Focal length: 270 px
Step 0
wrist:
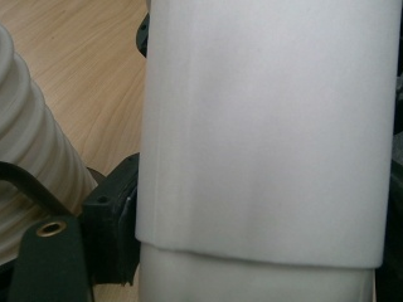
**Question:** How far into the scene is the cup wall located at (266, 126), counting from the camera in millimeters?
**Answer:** It's 58 millimeters away.

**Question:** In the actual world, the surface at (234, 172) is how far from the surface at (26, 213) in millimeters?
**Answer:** It comes to 105 millimeters.

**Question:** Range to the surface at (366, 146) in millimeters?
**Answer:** Around 57 millimeters.

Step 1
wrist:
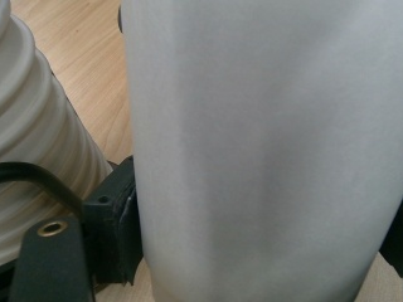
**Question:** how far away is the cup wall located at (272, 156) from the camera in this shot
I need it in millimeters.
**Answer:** Close to 51 millimeters.

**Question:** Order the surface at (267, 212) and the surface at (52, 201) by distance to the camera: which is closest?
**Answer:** Pretty sure it's the surface at (267, 212).

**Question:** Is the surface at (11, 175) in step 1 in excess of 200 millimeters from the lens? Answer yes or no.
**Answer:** no

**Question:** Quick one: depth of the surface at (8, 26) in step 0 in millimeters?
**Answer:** 367 millimeters or so.

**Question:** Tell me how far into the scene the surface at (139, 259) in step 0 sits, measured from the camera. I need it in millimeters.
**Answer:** The camera is 80 millimeters from the surface at (139, 259) in step 0.

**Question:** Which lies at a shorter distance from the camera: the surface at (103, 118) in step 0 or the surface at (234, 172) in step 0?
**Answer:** Looks like the surface at (234, 172) in step 0.

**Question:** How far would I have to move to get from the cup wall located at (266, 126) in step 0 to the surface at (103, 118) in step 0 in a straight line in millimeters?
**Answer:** The distance is about 243 millimeters.

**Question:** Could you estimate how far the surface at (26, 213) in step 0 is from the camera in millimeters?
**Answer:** Around 122 millimeters.

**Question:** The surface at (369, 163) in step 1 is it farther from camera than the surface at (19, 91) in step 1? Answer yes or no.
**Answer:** no

